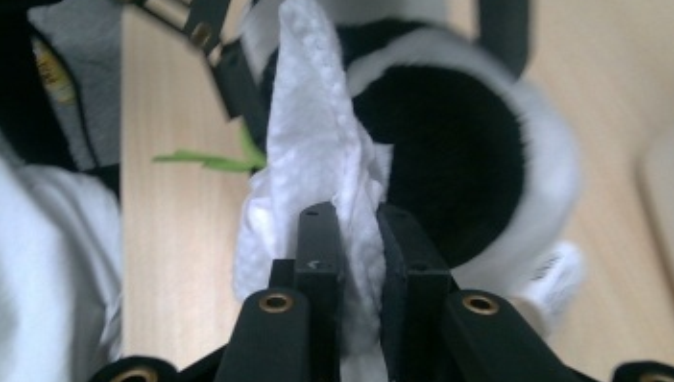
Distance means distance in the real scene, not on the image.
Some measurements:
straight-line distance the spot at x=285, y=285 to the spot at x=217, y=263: 19 centimetres.
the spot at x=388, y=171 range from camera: 13 centimetres.
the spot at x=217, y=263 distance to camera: 25 centimetres.
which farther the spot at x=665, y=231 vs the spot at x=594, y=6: The spot at x=594, y=6.
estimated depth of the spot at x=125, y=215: 26 centimetres.
